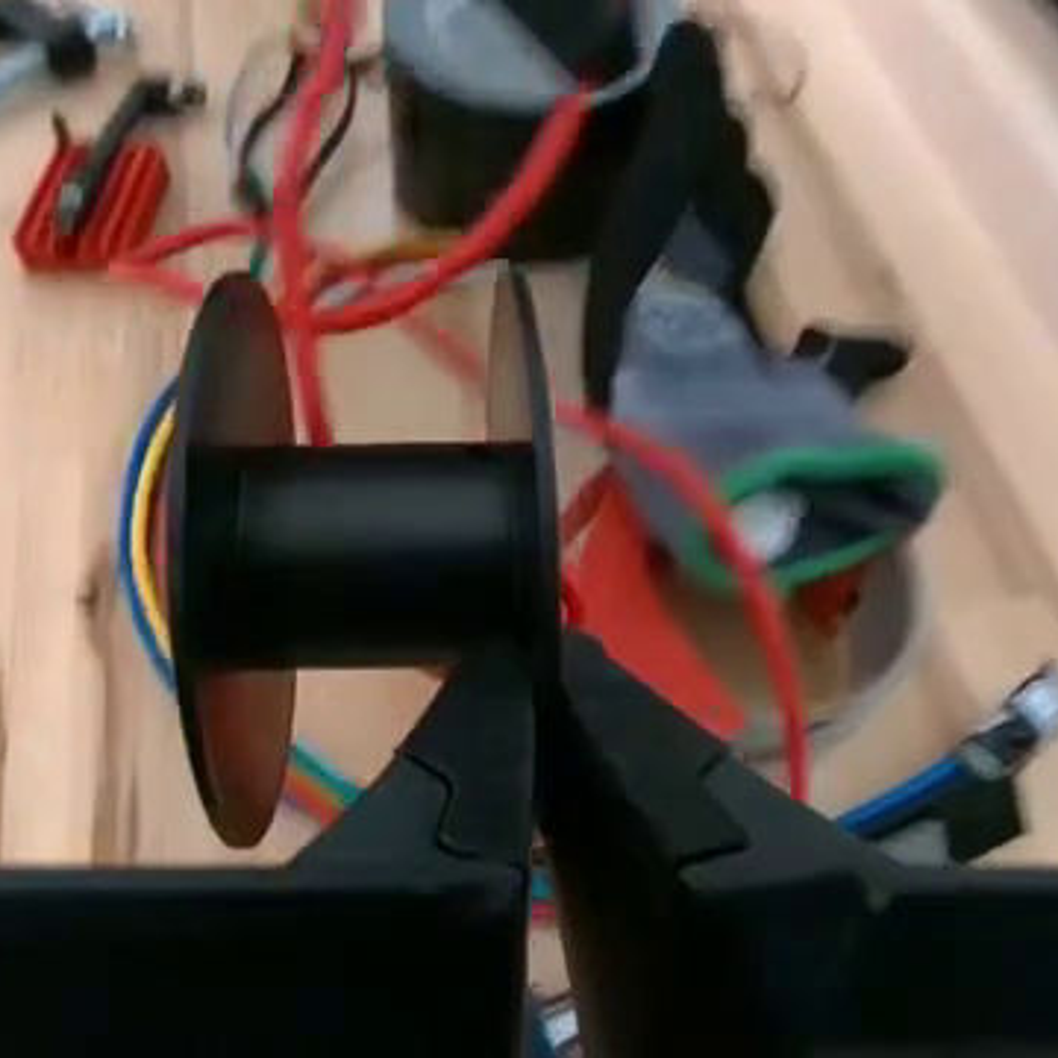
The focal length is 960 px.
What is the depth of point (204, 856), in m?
0.260
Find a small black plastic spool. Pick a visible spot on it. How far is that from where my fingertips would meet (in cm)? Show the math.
Where the fingertips would meet: pixel (527, 684), depth ≈ 10.9 cm
Small black plastic spool: pixel (362, 553), depth ≈ 11.1 cm
Forward = object depth - fingertip depth = 11.1 - 10.9 = 0.2 cm
Right of the fingertips ≈ -1.9 cm
Down from the fingertips ≈ -1.5 cm
Total distance = √(forward² + right² + down²) = √(0.2² + (-1.9)² + (-1.5)²) = 2.4 cm
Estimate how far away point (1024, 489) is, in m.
0.315
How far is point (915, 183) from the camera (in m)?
0.391
